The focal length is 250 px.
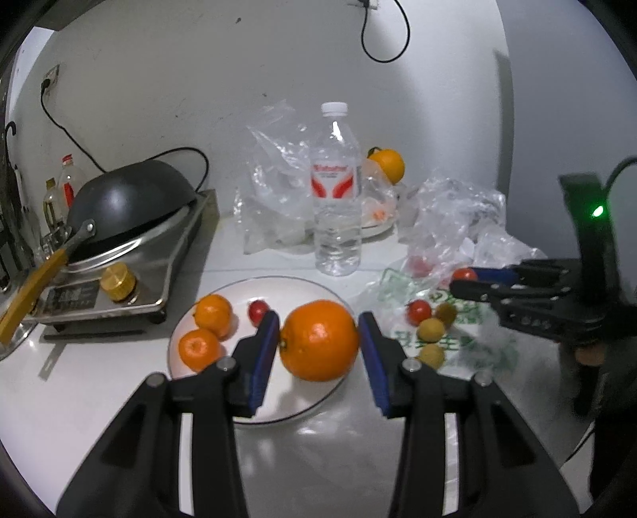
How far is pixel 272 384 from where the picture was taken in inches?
7.23

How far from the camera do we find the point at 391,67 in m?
0.494

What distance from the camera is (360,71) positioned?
49.1 centimetres

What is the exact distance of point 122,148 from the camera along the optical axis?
44.2cm

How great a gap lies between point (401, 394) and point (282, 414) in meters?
0.122

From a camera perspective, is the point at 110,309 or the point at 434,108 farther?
the point at 434,108

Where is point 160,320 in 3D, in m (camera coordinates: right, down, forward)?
(-0.195, 0.079, 0.253)

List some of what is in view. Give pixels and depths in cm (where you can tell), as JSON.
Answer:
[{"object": "cherry tomato", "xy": [259, 309]}, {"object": "water bottle", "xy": [337, 191]}, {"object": "cooker", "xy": [159, 271], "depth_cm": 22.2}, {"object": "white plate", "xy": [311, 403]}, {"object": "black wok", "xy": [127, 207], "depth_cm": 28.6}]

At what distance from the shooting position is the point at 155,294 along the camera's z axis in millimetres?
200

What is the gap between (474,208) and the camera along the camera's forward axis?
265 millimetres

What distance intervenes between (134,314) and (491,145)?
1.057m

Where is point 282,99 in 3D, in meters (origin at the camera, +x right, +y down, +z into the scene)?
(-0.081, -0.383, 0.498)

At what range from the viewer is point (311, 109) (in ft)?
1.722

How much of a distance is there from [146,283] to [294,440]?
20.4 cm

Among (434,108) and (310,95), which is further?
(434,108)

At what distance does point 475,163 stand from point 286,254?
74.5cm

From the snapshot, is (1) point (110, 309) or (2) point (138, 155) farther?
(2) point (138, 155)

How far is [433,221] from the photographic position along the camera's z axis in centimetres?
28.7
